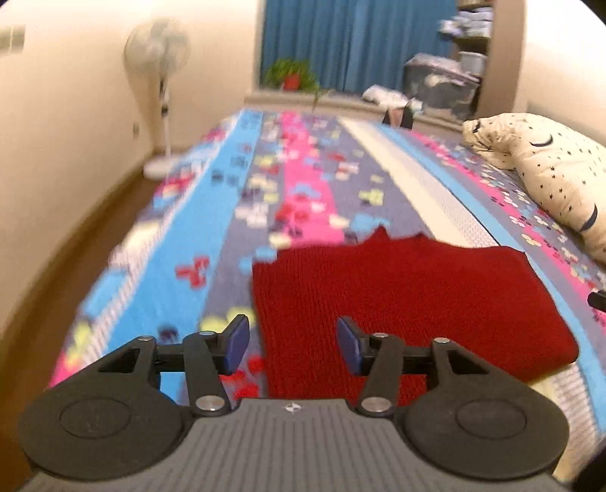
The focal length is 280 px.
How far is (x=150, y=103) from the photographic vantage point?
5.399ft

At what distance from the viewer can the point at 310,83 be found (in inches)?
76.65

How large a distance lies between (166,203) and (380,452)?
60.8cm

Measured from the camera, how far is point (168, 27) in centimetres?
118.3

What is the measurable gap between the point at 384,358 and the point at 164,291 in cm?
34.9

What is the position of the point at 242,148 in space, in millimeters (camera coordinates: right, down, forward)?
(-173, -338, 867)

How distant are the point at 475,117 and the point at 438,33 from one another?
102.2 centimetres

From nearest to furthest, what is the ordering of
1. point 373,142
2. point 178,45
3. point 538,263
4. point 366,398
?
1. point 366,398
2. point 538,263
3. point 373,142
4. point 178,45

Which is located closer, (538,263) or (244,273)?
(244,273)

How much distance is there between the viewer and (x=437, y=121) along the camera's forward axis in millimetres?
1931

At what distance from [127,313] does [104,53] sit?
5.406 feet

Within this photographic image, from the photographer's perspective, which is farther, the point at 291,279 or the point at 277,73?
the point at 277,73

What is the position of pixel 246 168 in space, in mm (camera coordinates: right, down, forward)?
(-133, -229, 738)

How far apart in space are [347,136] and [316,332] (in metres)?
1.06

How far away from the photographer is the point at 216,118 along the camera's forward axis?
6.225 feet

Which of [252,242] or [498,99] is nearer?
[252,242]

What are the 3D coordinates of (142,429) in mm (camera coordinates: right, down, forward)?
(-33, 38, 45)

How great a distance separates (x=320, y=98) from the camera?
1.92 m

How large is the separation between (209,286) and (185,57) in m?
1.74

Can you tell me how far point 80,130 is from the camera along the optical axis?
104.2 centimetres

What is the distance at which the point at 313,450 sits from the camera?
4.5 centimetres

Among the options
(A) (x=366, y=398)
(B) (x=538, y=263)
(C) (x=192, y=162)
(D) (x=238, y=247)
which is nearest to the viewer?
(A) (x=366, y=398)

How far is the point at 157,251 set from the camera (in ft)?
1.40
